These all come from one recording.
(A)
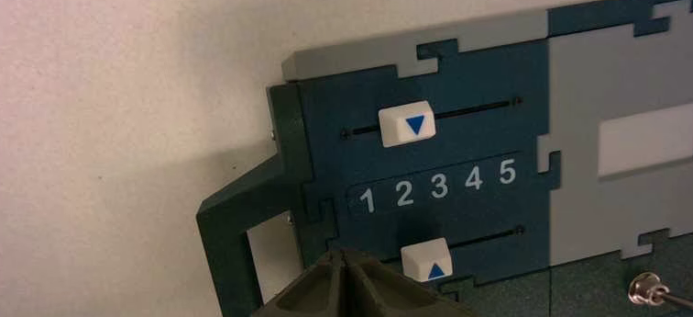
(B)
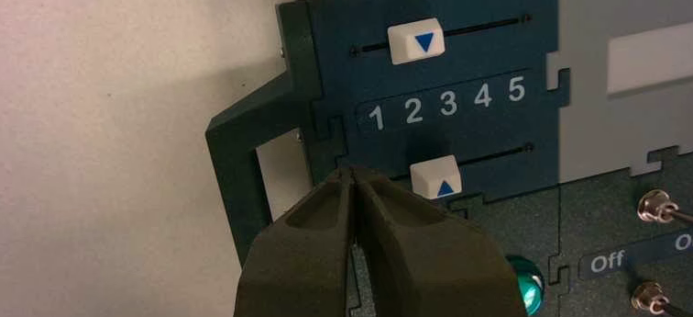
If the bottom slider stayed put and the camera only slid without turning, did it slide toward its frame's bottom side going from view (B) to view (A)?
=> no
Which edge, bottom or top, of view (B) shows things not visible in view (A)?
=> bottom
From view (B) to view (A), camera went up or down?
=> up
